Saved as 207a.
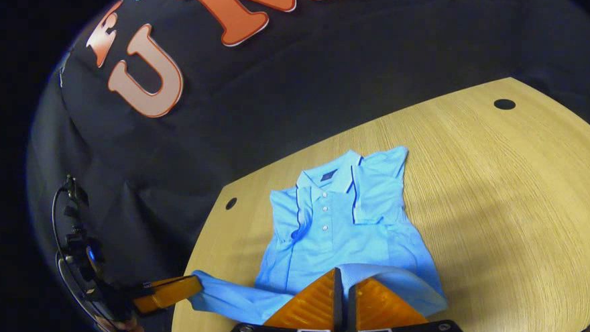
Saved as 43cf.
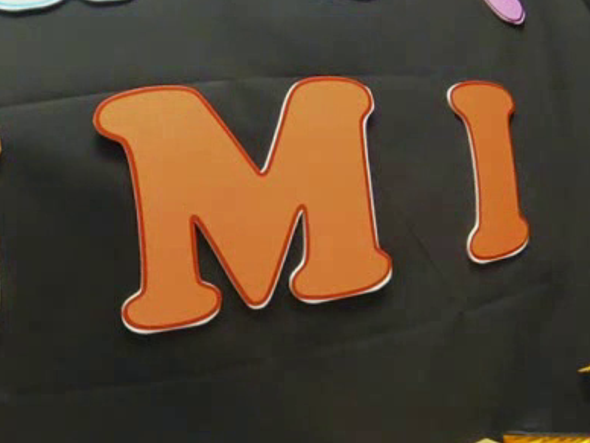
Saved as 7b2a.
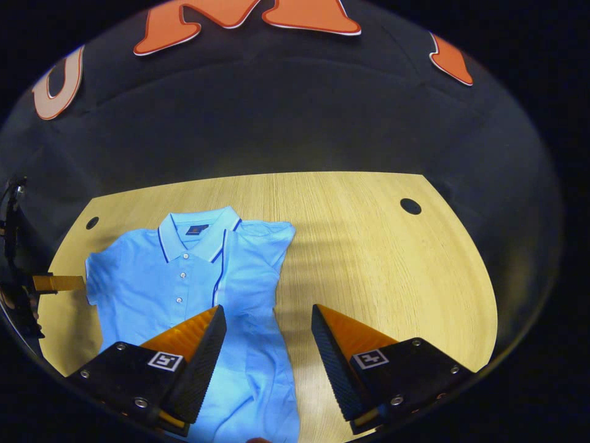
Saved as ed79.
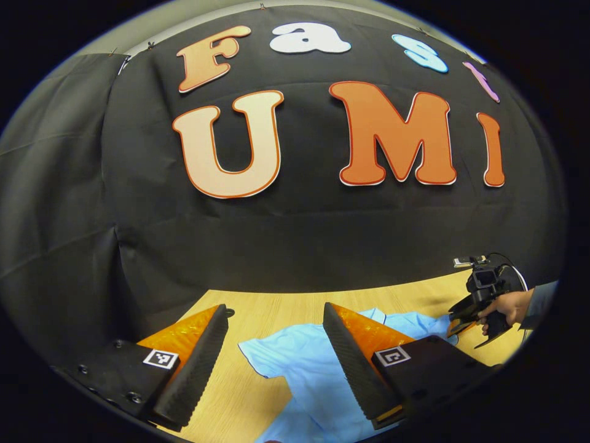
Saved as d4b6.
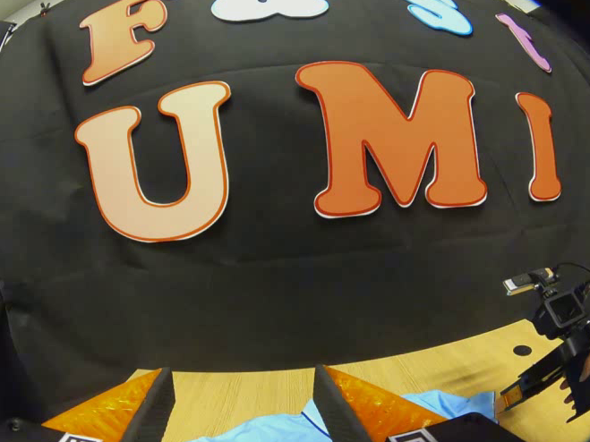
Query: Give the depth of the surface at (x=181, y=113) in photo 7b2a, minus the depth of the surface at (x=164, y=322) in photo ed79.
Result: -29.2 centimeters
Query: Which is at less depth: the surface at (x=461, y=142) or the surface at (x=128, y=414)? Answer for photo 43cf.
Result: The surface at (x=128, y=414)
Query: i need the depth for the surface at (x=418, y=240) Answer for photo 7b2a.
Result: 31.8 centimeters
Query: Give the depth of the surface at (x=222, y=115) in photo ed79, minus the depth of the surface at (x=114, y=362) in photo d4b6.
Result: -8.3 centimeters
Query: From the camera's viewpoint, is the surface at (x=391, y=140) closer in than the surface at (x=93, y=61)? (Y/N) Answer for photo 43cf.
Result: N
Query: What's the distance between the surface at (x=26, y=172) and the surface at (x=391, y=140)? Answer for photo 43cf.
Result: 50.1 centimeters
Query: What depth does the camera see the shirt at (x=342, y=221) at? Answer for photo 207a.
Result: 32.9 centimeters
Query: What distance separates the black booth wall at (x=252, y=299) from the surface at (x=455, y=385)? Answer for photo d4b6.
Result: 48.1 centimeters
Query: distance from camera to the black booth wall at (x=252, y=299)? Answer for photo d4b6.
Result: 53.8 centimeters
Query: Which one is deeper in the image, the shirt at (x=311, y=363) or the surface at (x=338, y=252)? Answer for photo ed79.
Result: The surface at (x=338, y=252)
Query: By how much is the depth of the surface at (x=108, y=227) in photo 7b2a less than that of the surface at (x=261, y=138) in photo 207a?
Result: 29.3 centimeters
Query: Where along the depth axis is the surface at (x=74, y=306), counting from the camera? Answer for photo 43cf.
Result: 52.2 centimeters
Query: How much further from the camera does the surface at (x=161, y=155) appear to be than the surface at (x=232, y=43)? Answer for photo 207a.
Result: 27.1 centimeters
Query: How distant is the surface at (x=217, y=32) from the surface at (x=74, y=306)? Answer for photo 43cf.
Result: 46.1 centimeters
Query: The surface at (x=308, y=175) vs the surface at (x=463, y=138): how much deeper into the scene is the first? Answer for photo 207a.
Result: 19.7 centimeters
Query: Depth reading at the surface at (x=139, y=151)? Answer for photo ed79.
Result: 47.5 centimeters
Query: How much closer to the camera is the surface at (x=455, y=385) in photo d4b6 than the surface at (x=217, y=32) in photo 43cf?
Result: 21.0 centimeters
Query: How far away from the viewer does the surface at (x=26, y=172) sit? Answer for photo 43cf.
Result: 51.1 centimeters
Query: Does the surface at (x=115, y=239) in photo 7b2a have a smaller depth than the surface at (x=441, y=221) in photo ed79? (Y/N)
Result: Y
